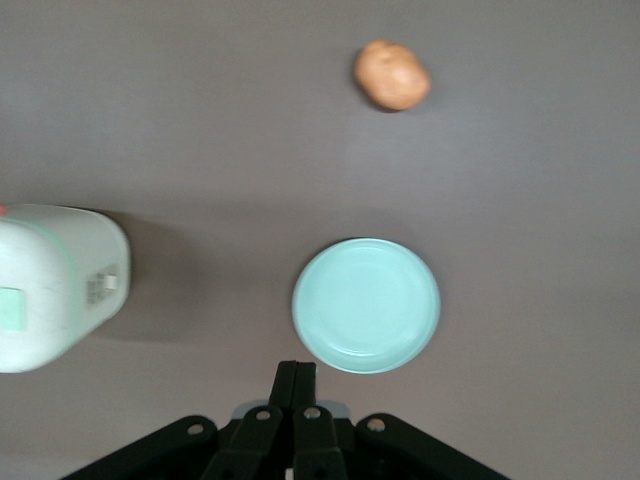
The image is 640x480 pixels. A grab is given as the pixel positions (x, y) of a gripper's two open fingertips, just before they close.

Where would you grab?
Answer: [[363, 102], [416, 53]]

